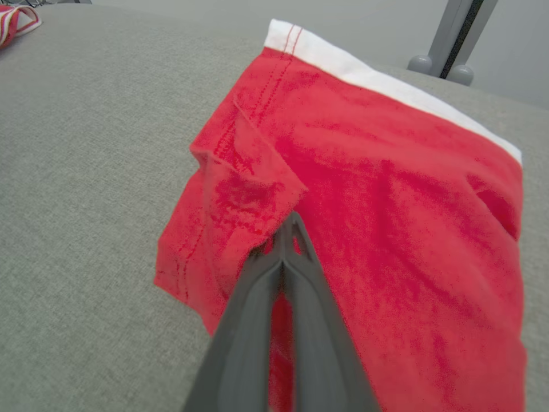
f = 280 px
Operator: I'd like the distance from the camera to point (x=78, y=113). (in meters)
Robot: 0.224
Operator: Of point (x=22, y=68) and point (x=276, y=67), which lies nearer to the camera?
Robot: point (x=276, y=67)
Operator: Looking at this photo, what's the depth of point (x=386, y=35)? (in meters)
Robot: 0.484
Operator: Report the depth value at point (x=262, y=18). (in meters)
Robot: 0.582
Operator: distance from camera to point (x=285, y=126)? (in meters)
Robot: 0.137
